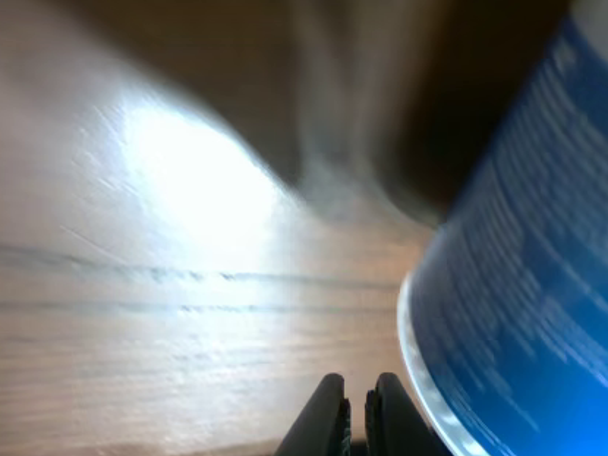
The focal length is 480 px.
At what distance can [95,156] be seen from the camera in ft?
0.29

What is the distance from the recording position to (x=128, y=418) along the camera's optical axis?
162 mm

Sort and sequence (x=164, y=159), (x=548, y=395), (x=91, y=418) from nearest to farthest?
(x=548, y=395)
(x=164, y=159)
(x=91, y=418)

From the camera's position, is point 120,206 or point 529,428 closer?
point 529,428

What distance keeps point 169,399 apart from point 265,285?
62 mm

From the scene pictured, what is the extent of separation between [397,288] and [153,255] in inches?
2.70

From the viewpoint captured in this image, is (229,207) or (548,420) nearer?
(548,420)

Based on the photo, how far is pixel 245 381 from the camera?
0.527 ft

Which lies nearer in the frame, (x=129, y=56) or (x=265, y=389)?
(x=129, y=56)

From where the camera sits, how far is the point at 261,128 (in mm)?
91

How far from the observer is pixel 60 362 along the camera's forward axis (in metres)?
0.13

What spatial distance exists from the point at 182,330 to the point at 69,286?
0.105ft

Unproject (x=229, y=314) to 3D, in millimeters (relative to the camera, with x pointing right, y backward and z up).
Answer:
(-20, -132, -23)

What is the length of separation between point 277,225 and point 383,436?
0.06 metres

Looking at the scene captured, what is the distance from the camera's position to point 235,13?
0.08m

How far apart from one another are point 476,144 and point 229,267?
2.56 inches

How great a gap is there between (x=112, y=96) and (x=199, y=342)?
7.8 cm

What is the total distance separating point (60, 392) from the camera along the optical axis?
0.14 m

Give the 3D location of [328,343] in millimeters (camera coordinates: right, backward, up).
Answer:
(8, -153, -37)

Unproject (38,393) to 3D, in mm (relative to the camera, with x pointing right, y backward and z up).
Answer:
(-74, -141, -47)

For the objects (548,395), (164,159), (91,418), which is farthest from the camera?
(91,418)

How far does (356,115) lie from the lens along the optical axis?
9.3 cm

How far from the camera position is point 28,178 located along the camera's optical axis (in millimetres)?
91
